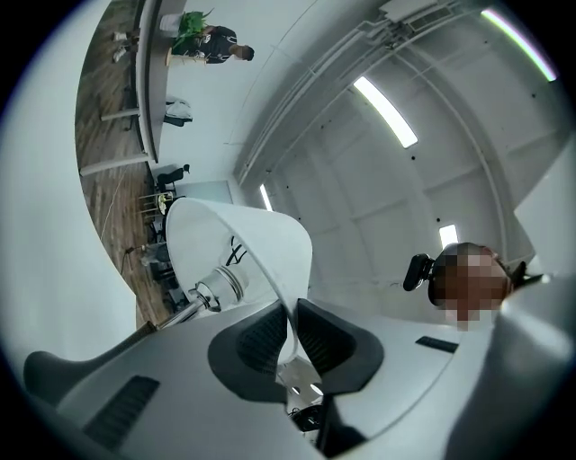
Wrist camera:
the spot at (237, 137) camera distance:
303 cm.
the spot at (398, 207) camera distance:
210 cm.
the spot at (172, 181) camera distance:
296 cm.
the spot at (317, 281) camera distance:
410 cm.
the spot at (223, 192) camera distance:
420 cm.
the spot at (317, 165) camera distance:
326 cm.
